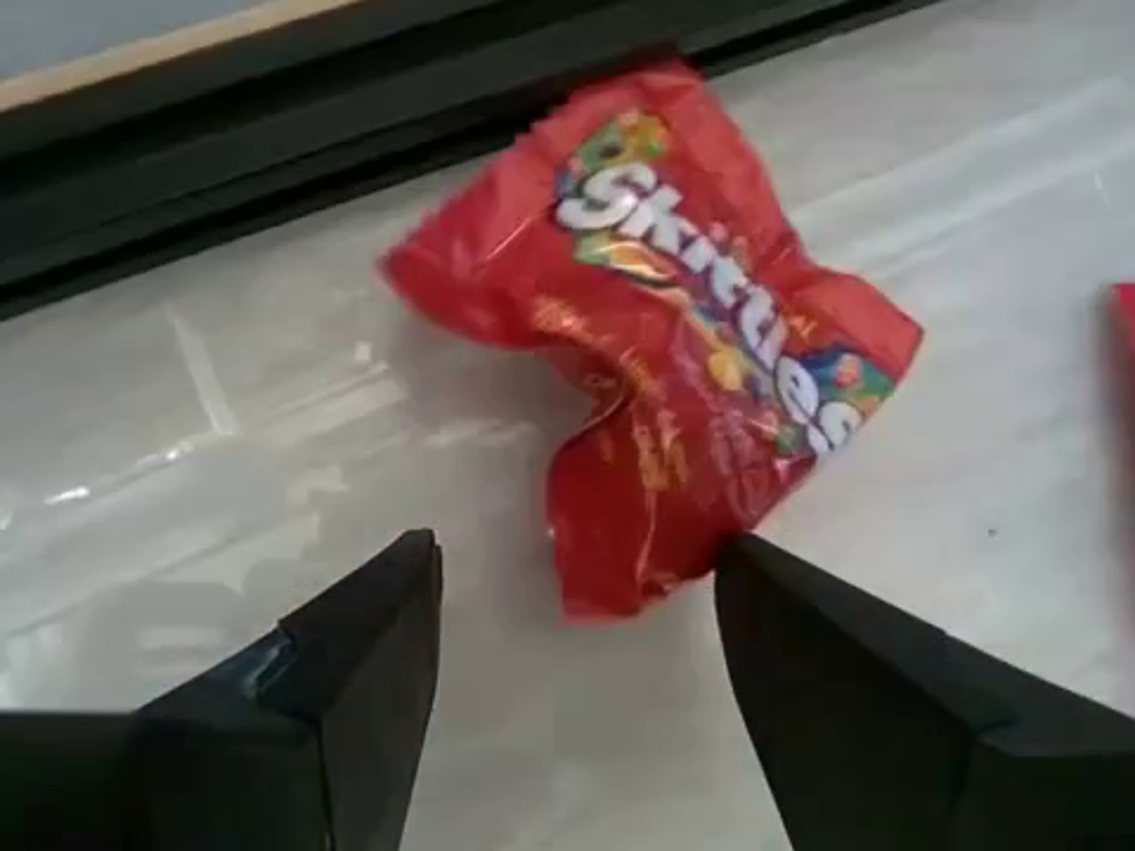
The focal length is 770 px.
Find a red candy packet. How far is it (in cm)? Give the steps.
Position in the image: (682, 355)
Endpoints: (483, 173), (774, 506)
Apparent size = sqrt((774 - 483)^2 + (506 - 173)^2) = 442 px
Physical size: about 6.2 cm
Depth = focal length * physical size / apparent size = 770 * 6.2 / 442 = 10.8 cm
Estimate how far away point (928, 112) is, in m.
0.135
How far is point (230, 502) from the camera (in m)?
0.115
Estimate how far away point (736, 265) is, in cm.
10.9
